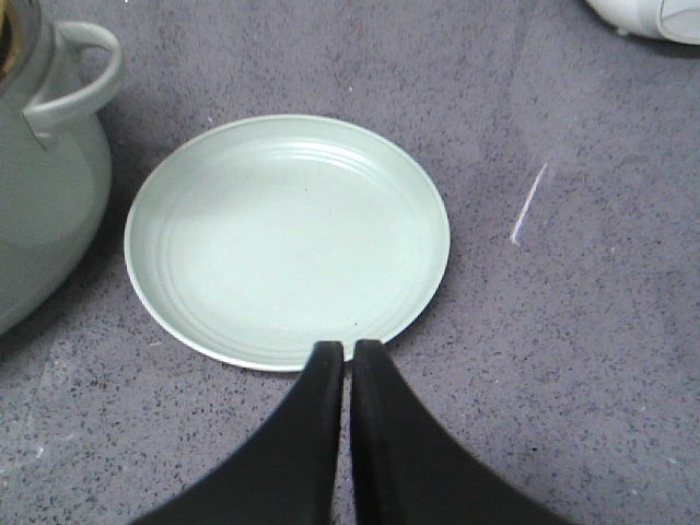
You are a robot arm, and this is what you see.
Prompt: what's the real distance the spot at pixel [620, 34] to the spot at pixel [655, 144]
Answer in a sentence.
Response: From the spot at pixel [620, 34] to the spot at pixel [655, 144] it is 159 millimetres.

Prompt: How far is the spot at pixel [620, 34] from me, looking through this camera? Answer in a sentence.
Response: In camera coordinates, the spot at pixel [620, 34] has a depth of 541 millimetres.

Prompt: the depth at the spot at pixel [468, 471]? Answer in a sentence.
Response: The image puts the spot at pixel [468, 471] at a depth of 71 millimetres.

